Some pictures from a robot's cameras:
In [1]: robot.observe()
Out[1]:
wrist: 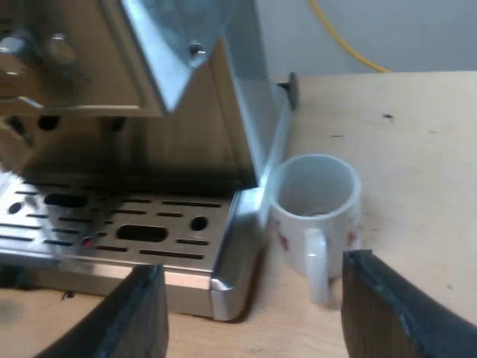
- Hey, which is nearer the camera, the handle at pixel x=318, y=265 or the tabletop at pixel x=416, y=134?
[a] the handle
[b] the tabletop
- a
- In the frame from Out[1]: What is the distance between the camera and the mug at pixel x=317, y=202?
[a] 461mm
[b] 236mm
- a
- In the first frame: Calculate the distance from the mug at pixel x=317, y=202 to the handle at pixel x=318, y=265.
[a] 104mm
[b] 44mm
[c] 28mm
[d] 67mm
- a
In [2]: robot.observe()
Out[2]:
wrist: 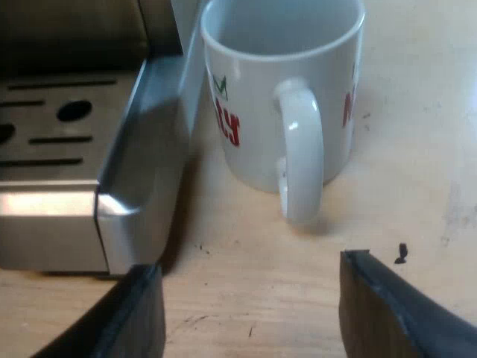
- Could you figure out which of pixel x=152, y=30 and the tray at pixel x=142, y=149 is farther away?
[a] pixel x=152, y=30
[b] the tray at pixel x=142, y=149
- a
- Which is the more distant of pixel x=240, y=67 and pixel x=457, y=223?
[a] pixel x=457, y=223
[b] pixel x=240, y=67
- a
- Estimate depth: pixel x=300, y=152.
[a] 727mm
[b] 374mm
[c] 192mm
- c
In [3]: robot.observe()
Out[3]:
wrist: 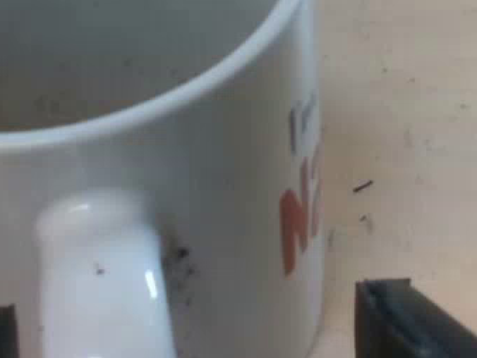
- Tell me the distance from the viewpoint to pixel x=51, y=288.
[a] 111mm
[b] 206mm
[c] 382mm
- a
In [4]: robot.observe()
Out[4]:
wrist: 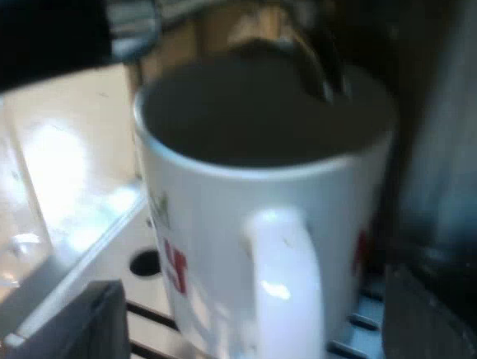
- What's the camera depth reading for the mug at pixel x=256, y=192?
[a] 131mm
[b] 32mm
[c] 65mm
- a
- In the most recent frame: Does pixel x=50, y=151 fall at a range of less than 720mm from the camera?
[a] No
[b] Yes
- b
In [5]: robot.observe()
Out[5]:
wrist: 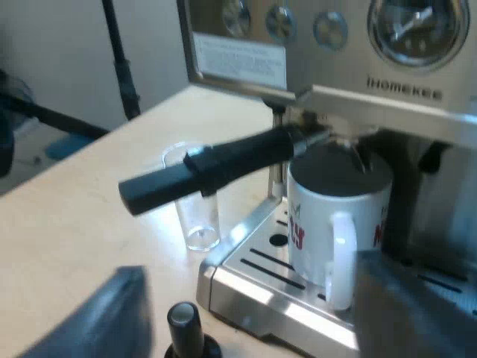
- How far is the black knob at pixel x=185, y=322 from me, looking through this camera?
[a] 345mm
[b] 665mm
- a
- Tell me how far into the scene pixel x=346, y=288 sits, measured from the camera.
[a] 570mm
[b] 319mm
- b
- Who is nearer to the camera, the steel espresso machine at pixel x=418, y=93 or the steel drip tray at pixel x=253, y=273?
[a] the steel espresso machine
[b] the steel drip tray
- a
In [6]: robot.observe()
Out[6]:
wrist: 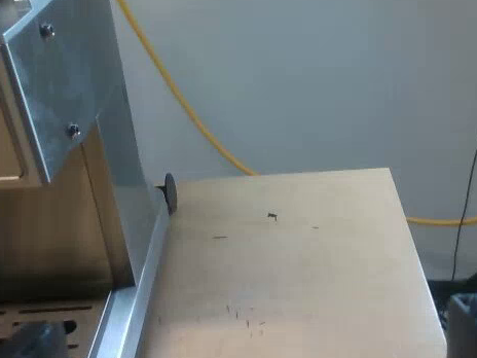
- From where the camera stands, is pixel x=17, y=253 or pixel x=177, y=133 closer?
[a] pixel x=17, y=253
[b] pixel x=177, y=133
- a
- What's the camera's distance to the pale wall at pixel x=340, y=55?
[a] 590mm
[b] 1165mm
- b
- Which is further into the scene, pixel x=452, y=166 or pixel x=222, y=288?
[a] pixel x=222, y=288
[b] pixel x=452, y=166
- b
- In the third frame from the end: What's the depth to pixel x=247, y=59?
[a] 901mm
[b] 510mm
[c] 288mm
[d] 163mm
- d
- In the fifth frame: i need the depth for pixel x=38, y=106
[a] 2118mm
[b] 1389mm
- a
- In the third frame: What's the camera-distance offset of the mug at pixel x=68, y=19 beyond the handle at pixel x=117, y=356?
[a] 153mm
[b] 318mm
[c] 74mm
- c
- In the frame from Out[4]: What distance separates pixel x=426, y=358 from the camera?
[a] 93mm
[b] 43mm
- a
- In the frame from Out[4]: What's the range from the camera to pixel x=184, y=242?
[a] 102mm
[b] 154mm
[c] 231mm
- b
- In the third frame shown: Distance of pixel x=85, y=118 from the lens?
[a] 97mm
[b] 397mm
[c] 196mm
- c
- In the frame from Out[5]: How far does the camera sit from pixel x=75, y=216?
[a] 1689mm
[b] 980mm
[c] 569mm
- c
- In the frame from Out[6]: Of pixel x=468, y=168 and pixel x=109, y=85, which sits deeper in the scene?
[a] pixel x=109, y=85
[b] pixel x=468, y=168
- b
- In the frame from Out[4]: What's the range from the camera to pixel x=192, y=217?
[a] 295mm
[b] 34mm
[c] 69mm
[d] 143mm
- d
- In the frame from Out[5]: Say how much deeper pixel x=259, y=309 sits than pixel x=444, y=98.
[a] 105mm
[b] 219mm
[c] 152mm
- c
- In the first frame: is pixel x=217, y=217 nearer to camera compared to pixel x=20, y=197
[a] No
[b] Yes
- b
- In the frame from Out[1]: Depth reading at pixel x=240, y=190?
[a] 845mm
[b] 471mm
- b
